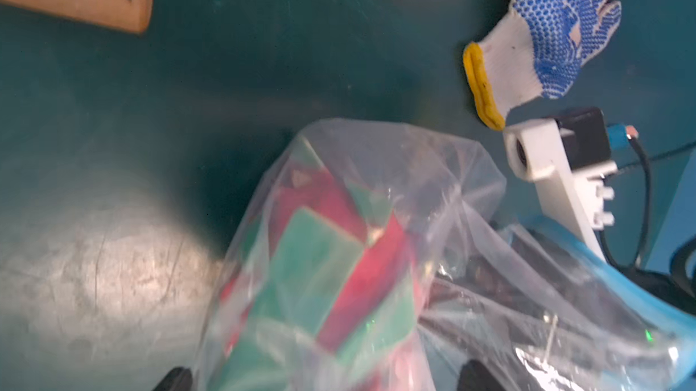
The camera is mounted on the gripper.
How much should the claw move across and up or down to aim at the blue-and-white glove @ column 555, row 30? Use a full sentence.

The gripper is lined up with the blue-and-white glove @ column 555, row 30 once it moves 0.16 meters to the right and 0.04 meters up.

How far forward is the blue-and-white glove @ column 555, row 30, measured from the fingertips along where the gripper points? Use a full sentence.

Along the tool axis, the blue-and-white glove @ column 555, row 30 sits beyond the tool tip by 0.21 meters.

